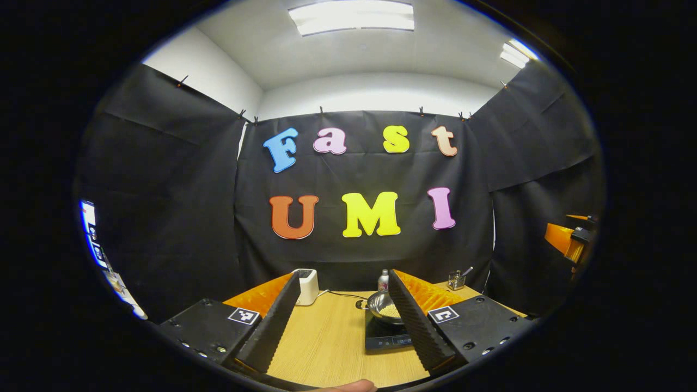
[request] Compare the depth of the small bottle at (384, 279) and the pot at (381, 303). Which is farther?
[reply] small bottle
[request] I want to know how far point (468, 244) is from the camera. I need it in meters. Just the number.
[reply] 0.864
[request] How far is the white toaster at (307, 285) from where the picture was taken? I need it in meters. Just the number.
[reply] 0.639
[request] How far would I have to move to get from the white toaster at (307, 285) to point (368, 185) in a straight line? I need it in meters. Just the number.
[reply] 0.740
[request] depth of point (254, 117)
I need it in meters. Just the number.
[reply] 1.234
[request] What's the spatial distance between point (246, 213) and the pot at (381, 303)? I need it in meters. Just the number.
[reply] 0.977
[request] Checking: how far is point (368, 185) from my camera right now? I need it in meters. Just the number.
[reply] 1.081
